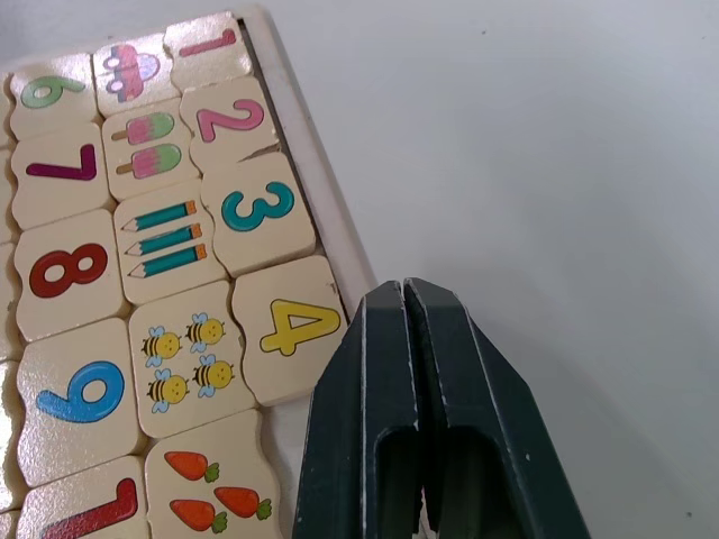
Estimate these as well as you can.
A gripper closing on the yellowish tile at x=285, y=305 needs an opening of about 2.6 centimetres.
